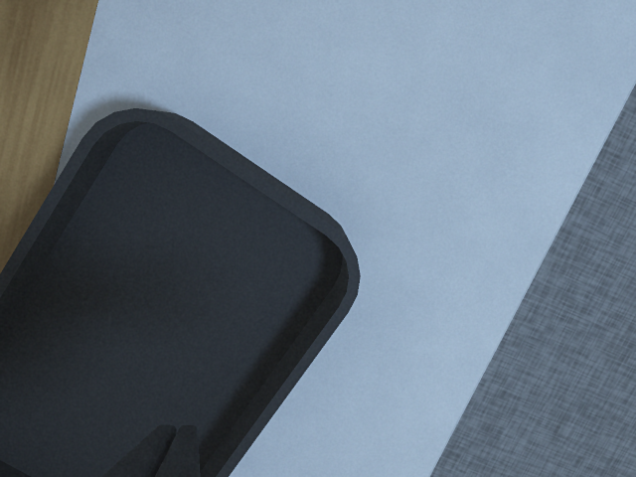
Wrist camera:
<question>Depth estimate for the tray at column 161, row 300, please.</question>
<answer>Estimated at 24.0 centimeters.</answer>
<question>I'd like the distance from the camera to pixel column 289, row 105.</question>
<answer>22.9 centimeters, roughly.</answer>
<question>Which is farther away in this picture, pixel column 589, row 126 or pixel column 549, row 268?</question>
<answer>Pixel column 549, row 268 is further away.</answer>
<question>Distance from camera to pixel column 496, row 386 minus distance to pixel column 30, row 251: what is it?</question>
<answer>About 91.1 centimeters further away.</answer>
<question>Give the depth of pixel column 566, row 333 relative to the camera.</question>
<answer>Estimated at 110.1 centimeters.</answer>
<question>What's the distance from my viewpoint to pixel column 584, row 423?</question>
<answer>I'd say 114.5 centimeters.</answer>
